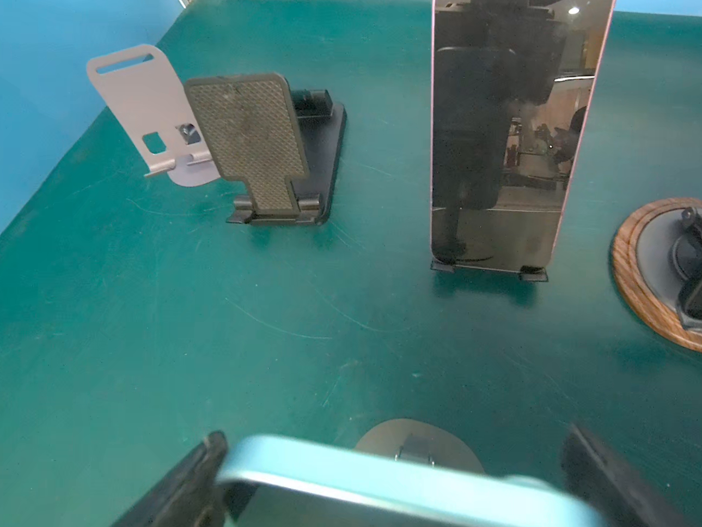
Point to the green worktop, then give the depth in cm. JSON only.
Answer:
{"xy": [147, 335], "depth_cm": 28.6}

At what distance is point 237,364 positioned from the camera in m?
0.260

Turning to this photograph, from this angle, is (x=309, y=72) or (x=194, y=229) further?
(x=309, y=72)

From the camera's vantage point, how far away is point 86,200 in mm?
360

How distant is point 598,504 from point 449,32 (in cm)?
16.0

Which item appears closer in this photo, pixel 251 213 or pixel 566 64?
pixel 566 64

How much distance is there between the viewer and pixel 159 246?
1.042 feet

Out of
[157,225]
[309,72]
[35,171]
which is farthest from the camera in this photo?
[35,171]

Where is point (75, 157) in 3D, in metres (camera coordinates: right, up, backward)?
(-0.269, 0.100, -0.390)

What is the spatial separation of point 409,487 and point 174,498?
4.8cm

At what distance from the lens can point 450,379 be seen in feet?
0.723

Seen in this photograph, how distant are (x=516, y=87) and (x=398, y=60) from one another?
21.4 centimetres

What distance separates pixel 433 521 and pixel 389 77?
339 millimetres

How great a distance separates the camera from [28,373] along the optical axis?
11.76 inches

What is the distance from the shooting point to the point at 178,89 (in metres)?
0.275

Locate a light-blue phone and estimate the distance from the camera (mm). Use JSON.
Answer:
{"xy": [402, 522], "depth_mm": 64}

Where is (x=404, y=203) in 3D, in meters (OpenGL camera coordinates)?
(0.043, 0.044, -0.275)

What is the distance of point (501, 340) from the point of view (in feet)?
0.723

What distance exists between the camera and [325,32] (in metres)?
0.379
